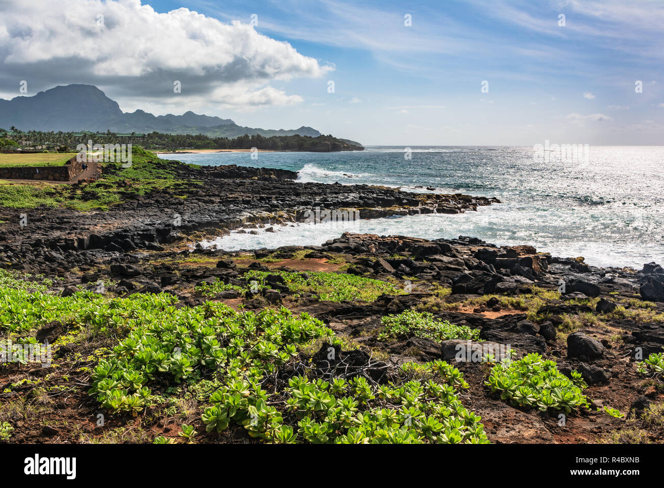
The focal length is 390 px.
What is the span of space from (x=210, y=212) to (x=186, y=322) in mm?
25644

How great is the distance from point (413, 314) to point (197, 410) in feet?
19.7

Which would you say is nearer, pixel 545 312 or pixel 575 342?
pixel 575 342

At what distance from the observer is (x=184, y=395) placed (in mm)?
4984

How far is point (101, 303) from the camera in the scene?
780 centimetres

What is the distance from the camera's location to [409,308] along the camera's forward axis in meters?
11.2

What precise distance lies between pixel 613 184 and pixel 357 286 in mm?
73075

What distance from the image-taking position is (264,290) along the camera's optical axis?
12200 millimetres

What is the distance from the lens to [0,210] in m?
24.8

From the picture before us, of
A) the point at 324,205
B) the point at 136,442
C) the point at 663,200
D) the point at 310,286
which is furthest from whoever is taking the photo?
the point at 663,200

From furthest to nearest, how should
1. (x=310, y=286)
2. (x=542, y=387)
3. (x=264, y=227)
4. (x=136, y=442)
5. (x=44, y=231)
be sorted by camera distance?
(x=264, y=227) → (x=44, y=231) → (x=310, y=286) → (x=542, y=387) → (x=136, y=442)

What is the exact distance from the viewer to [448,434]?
401 cm

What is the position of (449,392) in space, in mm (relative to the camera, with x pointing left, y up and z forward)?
(-1542, -1957, 5186)

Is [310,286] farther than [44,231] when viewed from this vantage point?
No

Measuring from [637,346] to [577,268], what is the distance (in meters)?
14.7

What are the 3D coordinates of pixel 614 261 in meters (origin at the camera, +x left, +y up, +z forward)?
(-16.92, -1.06, 23.70)

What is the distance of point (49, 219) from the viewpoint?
79.6 feet

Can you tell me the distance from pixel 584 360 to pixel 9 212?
100 ft

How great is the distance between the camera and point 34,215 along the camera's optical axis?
984 inches

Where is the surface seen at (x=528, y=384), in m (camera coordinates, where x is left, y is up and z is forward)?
(-2.83, -2.03, 5.69)

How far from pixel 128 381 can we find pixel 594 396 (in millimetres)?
6726

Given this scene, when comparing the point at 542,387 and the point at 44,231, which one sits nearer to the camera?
the point at 542,387

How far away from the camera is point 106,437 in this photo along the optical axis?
4117 mm
